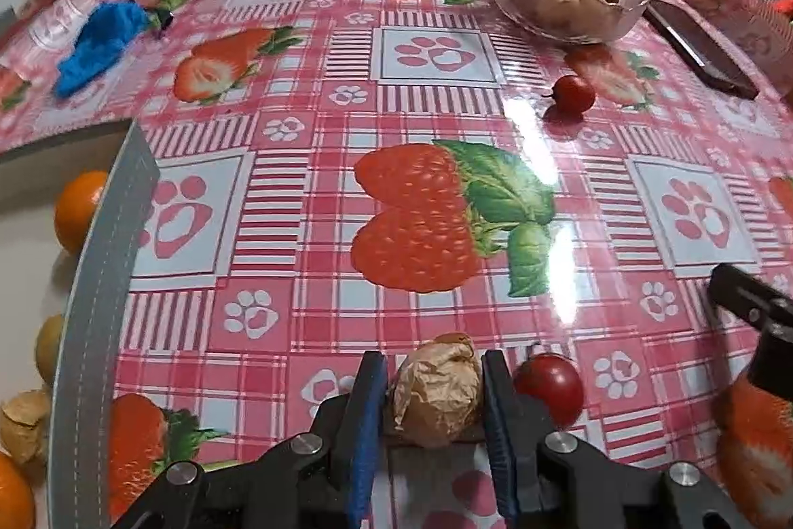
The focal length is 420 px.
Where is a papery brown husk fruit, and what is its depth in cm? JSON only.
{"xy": [437, 396], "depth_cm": 9.4}
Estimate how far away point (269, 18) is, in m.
0.24
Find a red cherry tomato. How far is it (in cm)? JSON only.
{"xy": [549, 387], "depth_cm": 10.9}
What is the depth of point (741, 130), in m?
0.23
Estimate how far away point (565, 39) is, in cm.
24.7
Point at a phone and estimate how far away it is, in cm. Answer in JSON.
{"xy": [700, 51], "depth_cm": 27.9}
